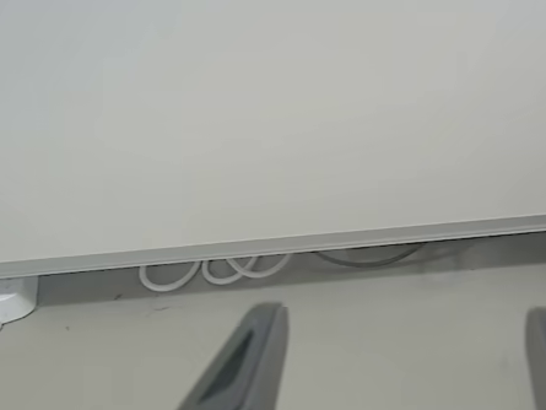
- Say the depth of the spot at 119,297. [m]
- about 0.728 m
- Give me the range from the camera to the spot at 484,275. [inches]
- about 24.3 in
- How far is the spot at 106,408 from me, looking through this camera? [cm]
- about 59.0 cm
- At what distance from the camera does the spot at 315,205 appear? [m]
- about 0.587 m
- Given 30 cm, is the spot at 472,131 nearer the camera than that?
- no
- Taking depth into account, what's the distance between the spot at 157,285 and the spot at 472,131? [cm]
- about 39.6 cm
